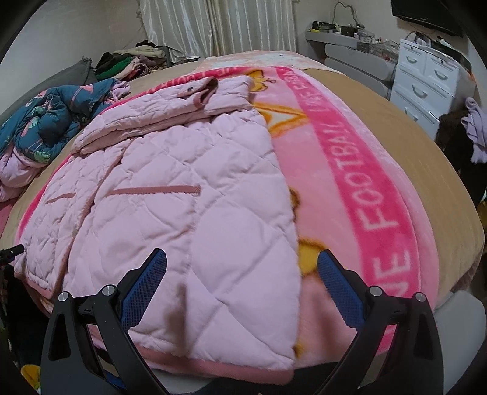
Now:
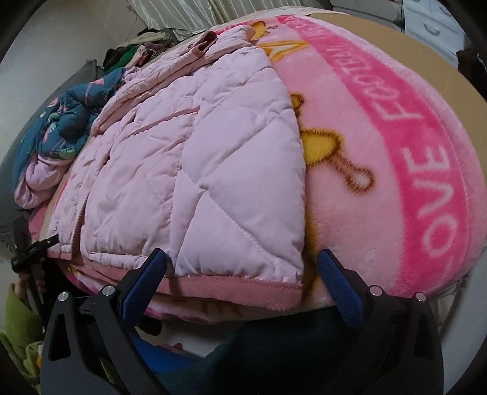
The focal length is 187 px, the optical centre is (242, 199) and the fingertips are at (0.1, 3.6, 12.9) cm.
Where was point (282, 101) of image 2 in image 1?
[287, 215]
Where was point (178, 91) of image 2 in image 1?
[174, 148]
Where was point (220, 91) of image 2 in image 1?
[224, 175]
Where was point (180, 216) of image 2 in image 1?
[199, 319]
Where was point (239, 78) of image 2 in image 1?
[243, 163]
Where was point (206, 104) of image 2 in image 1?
[208, 187]
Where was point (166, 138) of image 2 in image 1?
[169, 224]
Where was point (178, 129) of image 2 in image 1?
[182, 216]
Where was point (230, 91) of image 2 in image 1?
[234, 178]
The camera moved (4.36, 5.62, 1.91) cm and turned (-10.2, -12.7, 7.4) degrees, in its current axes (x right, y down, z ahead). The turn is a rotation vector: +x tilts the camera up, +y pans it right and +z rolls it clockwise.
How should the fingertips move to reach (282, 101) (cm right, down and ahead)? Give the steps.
Same point in image 1: (287, 215)
Lens distortion: too large to triangulate
Depth by eye ≈ 13.4 cm
Right of the camera ≈ 3.3 cm
Down from the camera ≈ -8.0 cm
Offset = (right, down, depth) − fingertips = (3.3, -8.0, 13.4) − (0.1, 3.6, 12.9) = (3.2, -11.6, 0.5) cm
Would the fingertips close on that exact spot? no
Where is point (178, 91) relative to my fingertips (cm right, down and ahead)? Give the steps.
Same point in image 1: (174, 148)
Lens distortion: too large to triangulate
Depth by eye ≈ 24.6 cm
Right of the camera ≈ -9.9 cm
Down from the camera ≈ -17.0 cm
Offset = (right, down, depth) − fingertips = (-9.9, -17.0, 24.6) − (0.1, 3.6, 12.9) = (-10.0, -20.6, 11.7) cm
Would the fingertips close on that exact spot? no
